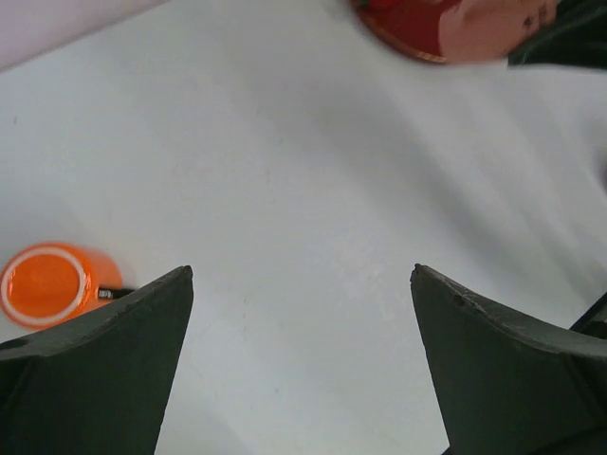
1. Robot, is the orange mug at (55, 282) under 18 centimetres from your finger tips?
no
